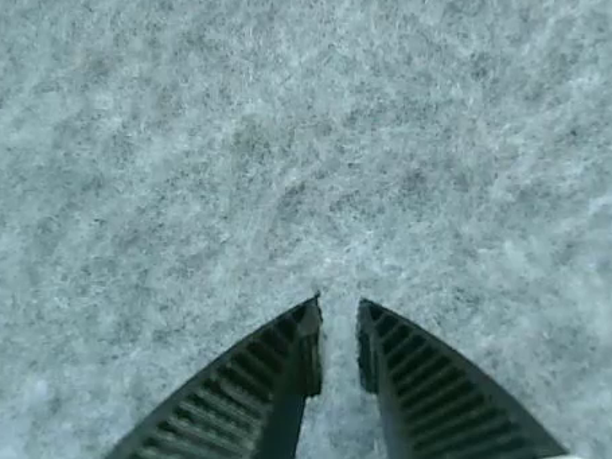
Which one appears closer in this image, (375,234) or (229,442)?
(229,442)

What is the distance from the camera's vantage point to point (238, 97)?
148 millimetres

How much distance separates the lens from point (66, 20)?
0.166 meters

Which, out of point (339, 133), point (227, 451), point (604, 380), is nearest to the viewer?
point (227, 451)

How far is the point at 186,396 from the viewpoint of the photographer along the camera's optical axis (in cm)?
9.7

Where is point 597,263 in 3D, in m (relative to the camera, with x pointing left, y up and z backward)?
(-0.059, -0.007, -0.119)

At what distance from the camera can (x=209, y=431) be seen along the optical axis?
9.1 centimetres

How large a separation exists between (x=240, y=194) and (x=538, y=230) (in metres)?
0.069

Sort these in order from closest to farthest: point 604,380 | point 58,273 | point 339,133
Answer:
point 604,380, point 339,133, point 58,273

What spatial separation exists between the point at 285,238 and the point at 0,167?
8.5 cm

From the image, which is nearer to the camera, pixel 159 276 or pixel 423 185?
pixel 423 185

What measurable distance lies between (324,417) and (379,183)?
54mm

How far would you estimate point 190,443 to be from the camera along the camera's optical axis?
8.9 centimetres

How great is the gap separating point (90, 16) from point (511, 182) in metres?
0.116

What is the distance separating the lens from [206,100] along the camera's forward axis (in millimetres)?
151

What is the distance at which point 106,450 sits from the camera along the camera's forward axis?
0.510 ft

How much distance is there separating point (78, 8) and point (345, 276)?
10.1cm

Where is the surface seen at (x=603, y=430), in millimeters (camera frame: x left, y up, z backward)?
(-59, -40, -118)

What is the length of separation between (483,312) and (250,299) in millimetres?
54

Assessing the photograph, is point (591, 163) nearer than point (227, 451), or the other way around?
point (227, 451)

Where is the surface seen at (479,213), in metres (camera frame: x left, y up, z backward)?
(-0.037, 0.003, -0.127)

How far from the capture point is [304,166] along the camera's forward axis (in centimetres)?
14.1

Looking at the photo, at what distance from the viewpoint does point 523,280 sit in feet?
0.406
